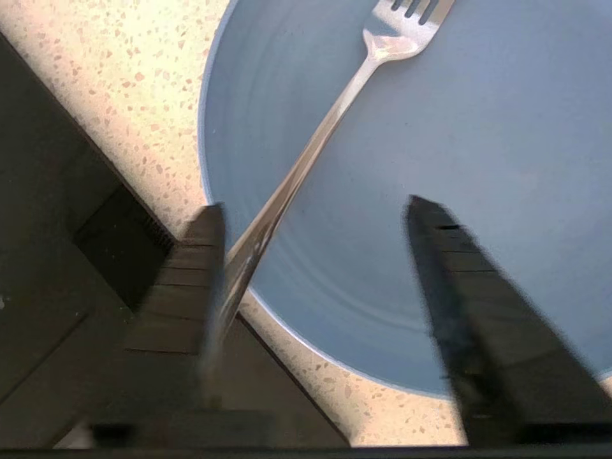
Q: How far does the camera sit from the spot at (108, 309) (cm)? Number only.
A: 19.7
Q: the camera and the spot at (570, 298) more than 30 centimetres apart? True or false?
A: false
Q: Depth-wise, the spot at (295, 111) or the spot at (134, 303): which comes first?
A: spot at (295, 111)
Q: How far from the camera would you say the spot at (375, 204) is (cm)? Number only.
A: 17.6
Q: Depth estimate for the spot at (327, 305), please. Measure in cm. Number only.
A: 17.0
